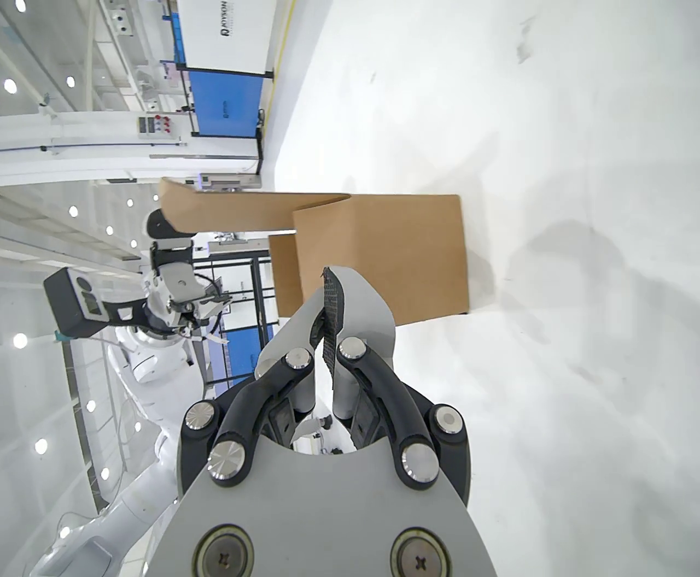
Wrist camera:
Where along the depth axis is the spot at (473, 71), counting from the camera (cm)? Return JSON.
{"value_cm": 14.3}

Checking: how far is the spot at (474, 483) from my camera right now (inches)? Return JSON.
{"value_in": 7.2}

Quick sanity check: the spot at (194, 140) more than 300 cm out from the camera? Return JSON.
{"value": true}

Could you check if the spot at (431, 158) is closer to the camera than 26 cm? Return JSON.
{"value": true}

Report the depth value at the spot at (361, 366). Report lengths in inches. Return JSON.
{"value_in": 3.0}

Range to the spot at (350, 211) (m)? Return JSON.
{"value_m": 0.142}

